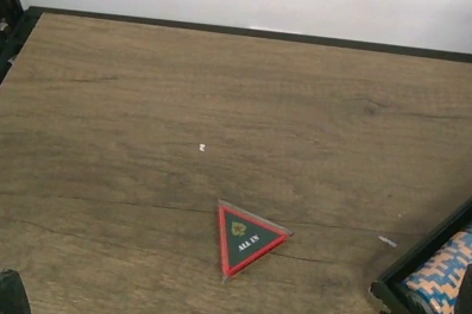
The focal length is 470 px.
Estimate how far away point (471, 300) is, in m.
0.090
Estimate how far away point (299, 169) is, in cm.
42.9
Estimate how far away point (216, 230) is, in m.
0.386
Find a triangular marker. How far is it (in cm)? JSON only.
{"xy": [250, 236], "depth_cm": 37.9}
